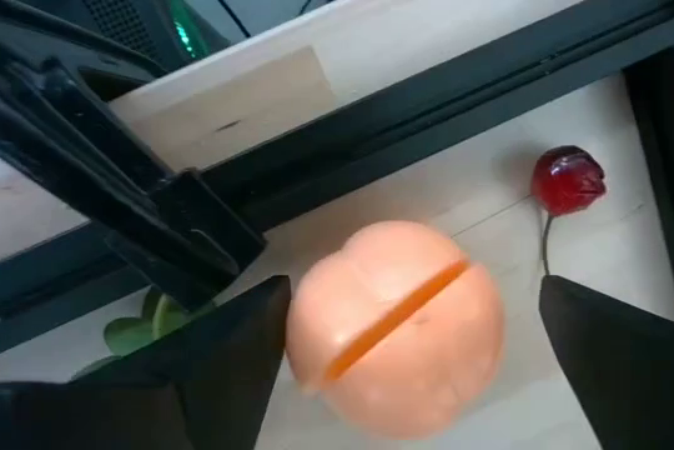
- check: width of the small red cherry < 4.4cm?
A) No B) Yes
- B
- Checking: how far is the small red cherry from my camera right now?
A) 11.8cm B) 18.9cm
- A
